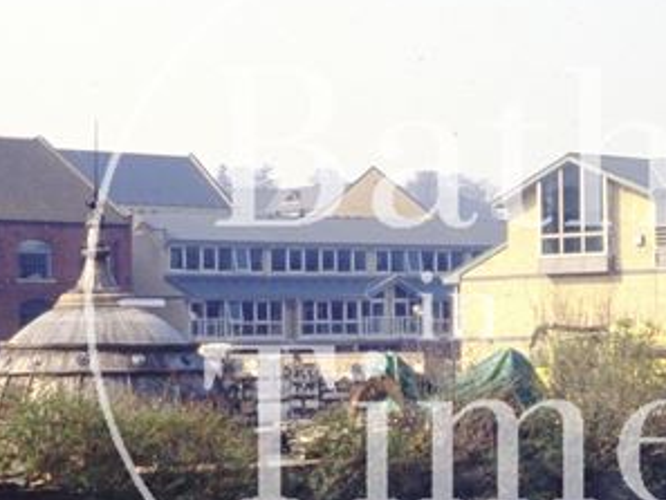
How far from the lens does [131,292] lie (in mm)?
55824

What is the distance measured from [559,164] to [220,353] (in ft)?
46.0

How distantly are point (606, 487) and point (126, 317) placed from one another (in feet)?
26.5

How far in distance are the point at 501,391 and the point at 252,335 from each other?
27.8m

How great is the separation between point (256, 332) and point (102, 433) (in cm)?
3482

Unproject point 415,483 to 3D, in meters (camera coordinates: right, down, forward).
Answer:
(1.16, 3.27, 26.24)

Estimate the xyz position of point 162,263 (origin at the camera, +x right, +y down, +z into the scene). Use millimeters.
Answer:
(-5075, 410, 56556)

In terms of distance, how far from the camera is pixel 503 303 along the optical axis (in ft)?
157

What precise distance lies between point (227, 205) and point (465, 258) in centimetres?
855

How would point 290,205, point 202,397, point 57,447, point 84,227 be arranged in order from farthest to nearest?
1. point 290,205
2. point 84,227
3. point 202,397
4. point 57,447

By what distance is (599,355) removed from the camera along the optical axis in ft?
102

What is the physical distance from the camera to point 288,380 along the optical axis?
32493 millimetres

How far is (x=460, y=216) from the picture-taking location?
68395 mm

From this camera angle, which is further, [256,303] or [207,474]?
[256,303]

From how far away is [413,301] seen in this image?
6057cm

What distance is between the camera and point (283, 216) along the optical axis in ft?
214

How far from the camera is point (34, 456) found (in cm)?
2246

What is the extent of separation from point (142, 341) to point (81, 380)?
1124mm

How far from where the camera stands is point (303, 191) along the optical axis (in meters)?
80.4

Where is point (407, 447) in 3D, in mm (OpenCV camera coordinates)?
(1035, 2770, 26285)

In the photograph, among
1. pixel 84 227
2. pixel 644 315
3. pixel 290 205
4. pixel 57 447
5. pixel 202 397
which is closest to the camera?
pixel 57 447

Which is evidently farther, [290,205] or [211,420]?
[290,205]

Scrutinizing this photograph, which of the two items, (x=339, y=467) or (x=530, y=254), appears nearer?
(x=339, y=467)
